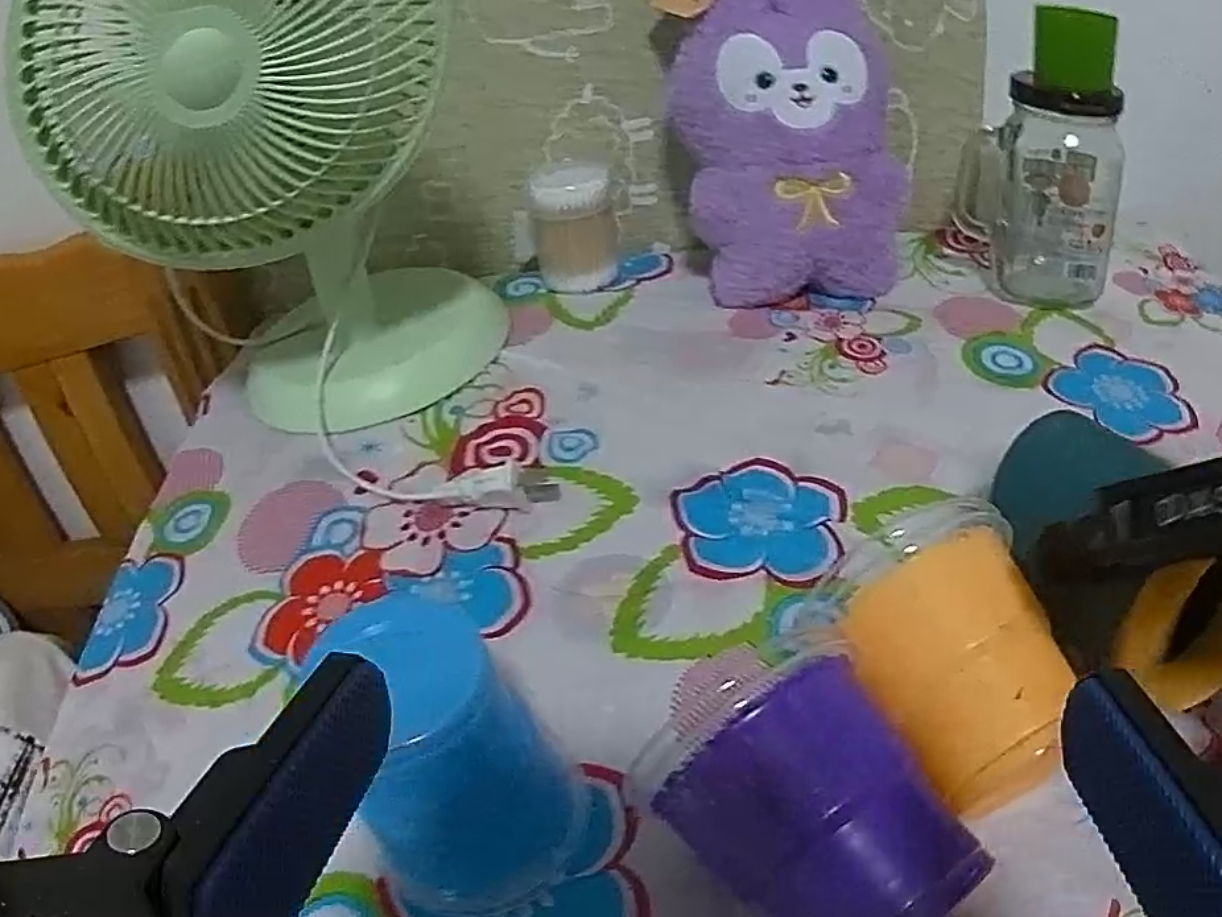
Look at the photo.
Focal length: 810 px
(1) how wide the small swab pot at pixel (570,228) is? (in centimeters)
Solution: about 5.7 centimeters
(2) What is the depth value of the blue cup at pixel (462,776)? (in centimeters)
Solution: about 18.7 centimeters
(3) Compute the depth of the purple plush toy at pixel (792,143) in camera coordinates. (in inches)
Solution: about 17.8 inches
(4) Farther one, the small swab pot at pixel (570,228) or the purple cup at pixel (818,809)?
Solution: the small swab pot
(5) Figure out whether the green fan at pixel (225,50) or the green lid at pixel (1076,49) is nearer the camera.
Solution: the green fan
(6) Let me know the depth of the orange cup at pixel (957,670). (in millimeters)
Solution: about 214 millimeters
